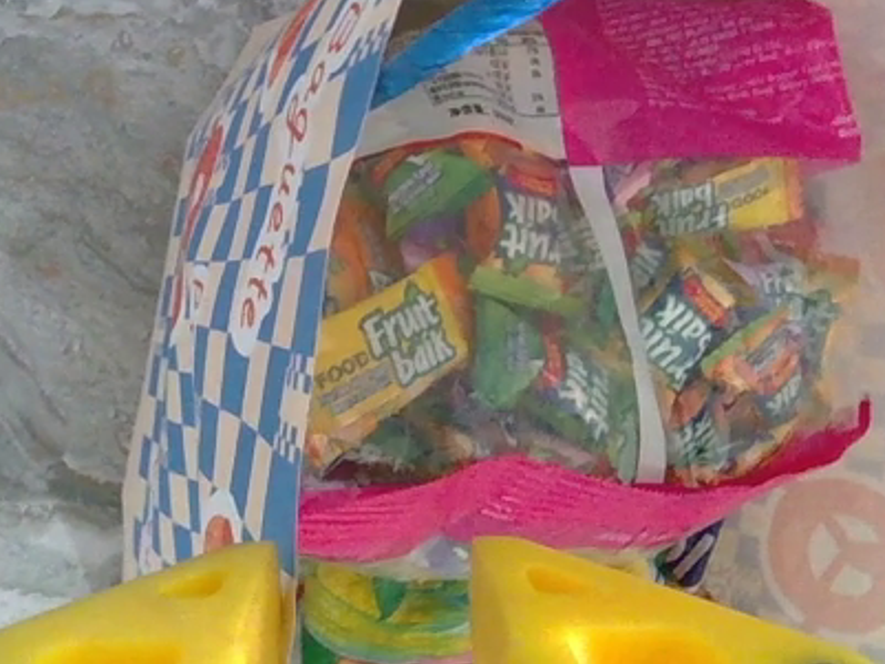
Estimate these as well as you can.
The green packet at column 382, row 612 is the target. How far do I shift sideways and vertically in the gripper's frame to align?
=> right: 0.004 metres; down: 0.103 metres
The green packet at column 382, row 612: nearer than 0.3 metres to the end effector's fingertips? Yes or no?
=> yes
